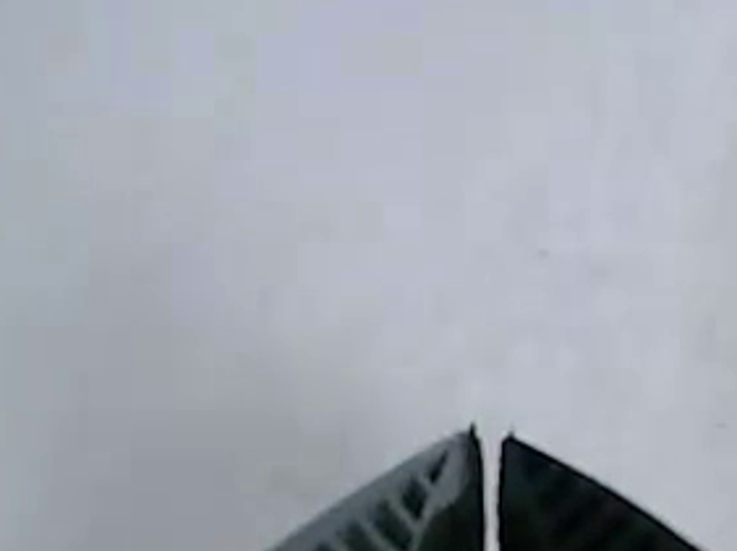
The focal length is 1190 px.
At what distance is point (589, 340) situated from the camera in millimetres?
204

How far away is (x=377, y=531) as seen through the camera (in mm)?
113

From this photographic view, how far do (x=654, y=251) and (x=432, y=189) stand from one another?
0.146 ft

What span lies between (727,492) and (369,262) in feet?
0.25

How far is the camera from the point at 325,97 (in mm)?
241

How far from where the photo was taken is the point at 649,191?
0.21m

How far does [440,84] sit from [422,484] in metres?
0.13

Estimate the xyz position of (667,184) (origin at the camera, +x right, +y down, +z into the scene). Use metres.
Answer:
(0.055, -0.017, 0.214)

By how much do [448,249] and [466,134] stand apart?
2.5 centimetres

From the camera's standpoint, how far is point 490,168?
0.737 ft

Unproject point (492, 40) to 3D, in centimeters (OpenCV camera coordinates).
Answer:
(2.5, -4.8, 23.8)

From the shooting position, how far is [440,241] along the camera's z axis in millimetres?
221

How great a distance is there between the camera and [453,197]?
8.82 inches

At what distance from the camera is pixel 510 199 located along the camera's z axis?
0.724 feet

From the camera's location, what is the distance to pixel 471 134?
0.23 metres

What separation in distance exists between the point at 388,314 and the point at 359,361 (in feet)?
0.03

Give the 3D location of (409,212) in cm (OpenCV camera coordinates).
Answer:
(0.8, -1.2, 22.5)

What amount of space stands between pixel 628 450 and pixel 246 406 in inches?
2.66
